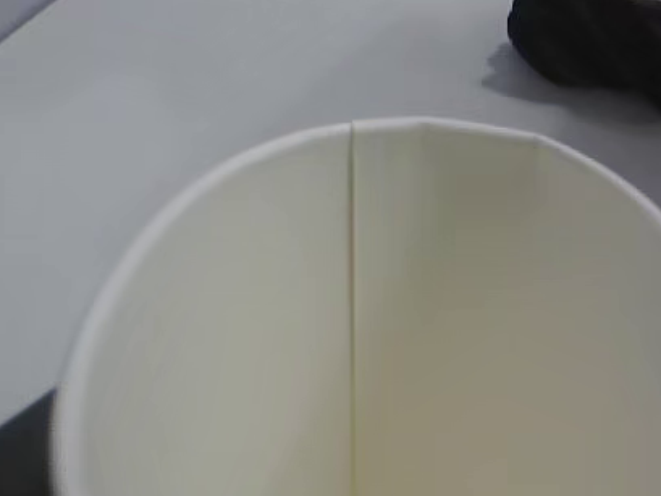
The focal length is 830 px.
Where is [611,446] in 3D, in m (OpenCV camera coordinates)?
(0.041, 0.029, 0.122)

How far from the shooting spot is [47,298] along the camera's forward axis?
12.27 inches

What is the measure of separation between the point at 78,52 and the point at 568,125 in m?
0.23

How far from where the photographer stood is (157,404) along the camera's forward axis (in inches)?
4.23

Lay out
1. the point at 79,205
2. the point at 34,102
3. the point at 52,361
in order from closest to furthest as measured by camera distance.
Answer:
the point at 52,361, the point at 79,205, the point at 34,102

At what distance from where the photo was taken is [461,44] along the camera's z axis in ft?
1.18

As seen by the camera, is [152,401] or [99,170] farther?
[99,170]

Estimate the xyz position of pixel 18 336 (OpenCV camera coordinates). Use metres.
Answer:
(-0.106, 0.030, 0.303)

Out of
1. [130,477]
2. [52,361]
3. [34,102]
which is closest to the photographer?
[130,477]

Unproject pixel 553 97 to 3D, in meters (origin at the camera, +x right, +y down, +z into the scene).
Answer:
(0.092, -0.062, 0.333)

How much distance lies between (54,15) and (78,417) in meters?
0.36

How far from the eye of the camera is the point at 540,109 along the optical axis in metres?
0.33

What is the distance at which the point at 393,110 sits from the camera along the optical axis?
0.34 m

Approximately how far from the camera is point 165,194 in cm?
33.5

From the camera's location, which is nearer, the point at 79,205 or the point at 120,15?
the point at 79,205

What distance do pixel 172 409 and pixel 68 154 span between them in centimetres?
26.6

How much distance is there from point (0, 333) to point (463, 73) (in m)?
0.20

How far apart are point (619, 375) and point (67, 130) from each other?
0.30 m

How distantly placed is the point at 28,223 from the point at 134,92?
0.252 feet

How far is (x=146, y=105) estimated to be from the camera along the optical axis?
0.37 m

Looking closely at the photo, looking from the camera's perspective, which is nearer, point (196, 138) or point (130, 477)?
point (130, 477)

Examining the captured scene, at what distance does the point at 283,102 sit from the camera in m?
0.36

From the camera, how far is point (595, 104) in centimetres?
32.7
